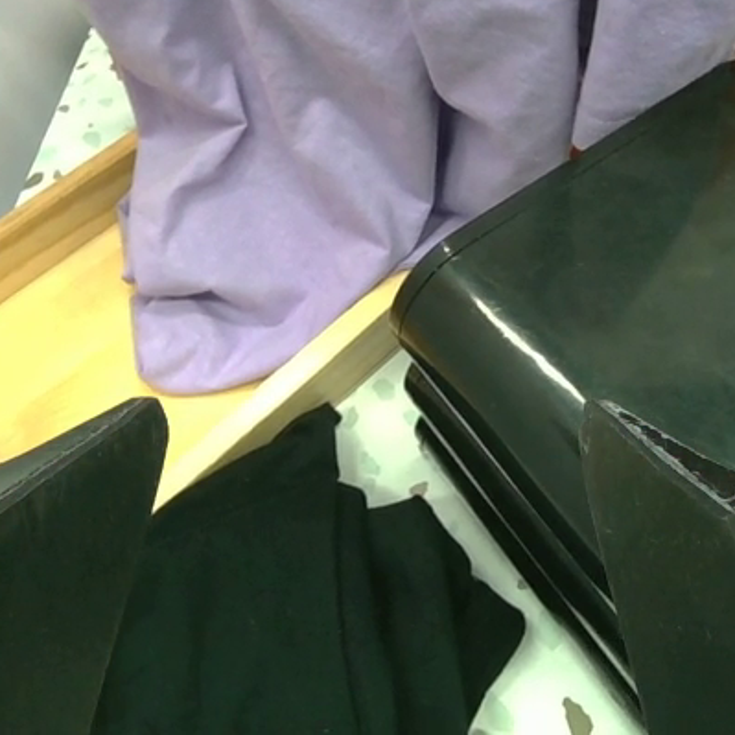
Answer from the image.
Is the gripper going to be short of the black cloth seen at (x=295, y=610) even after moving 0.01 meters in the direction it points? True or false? True.
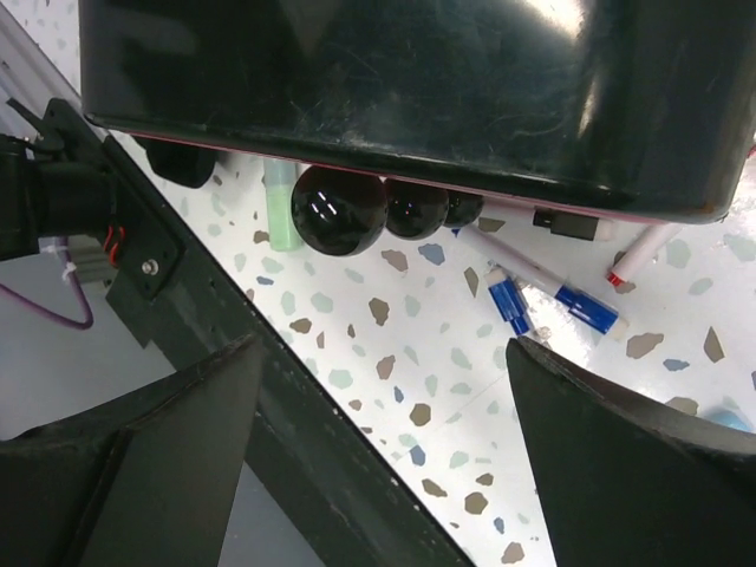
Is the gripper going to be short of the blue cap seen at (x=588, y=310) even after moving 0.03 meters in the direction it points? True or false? True.
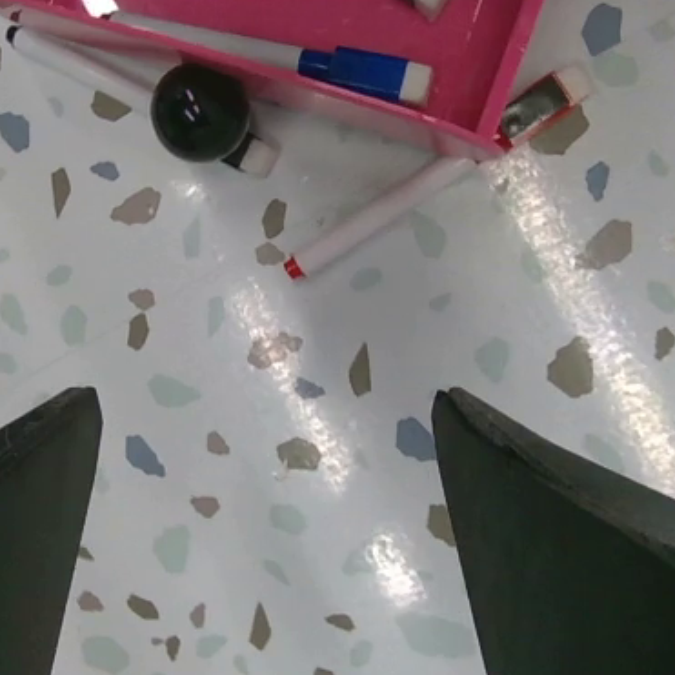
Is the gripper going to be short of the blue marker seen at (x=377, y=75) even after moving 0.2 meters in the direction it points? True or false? False.
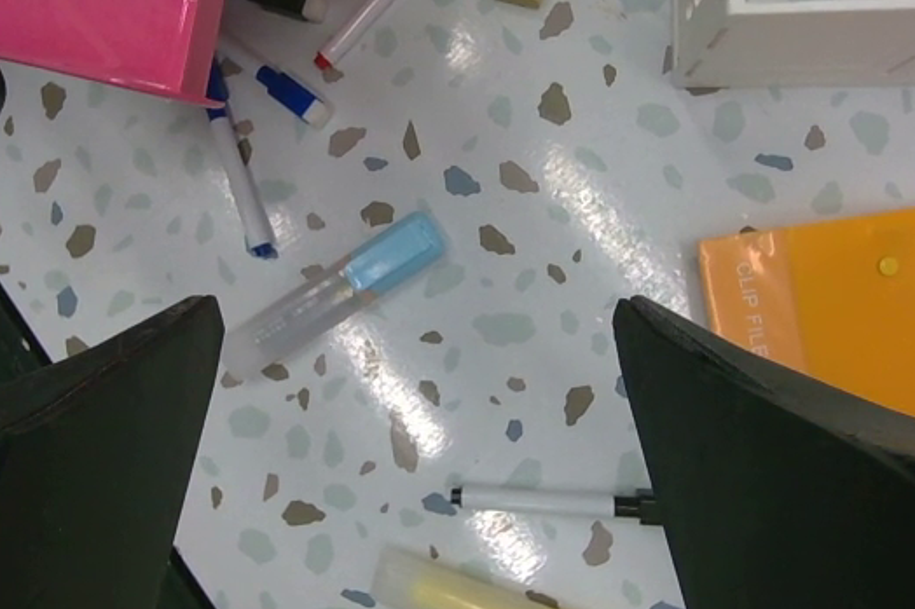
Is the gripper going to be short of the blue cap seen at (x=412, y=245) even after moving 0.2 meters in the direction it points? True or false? False.
